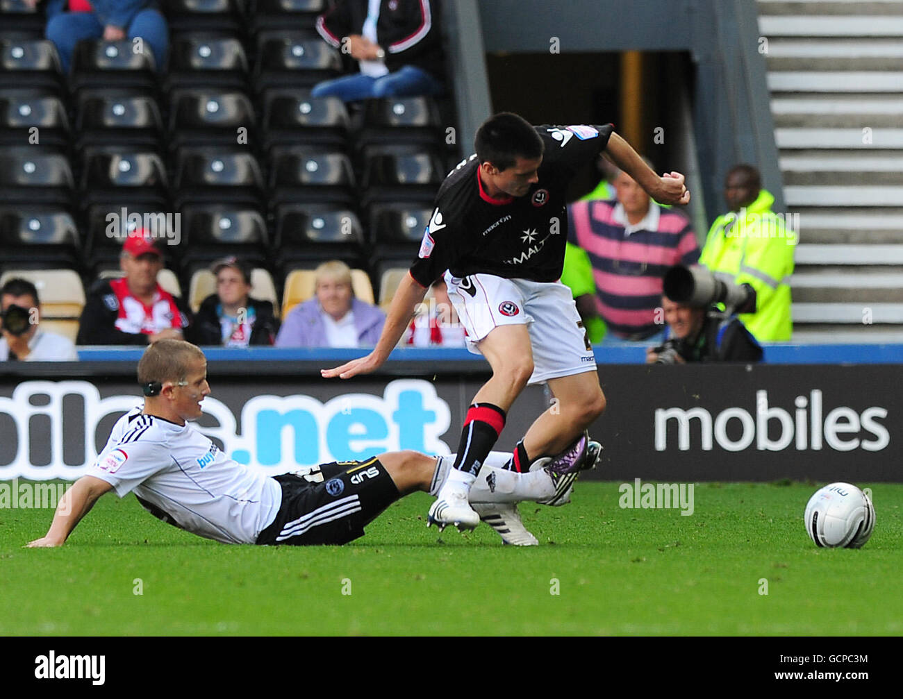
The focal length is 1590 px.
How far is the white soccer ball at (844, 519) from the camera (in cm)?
641.8
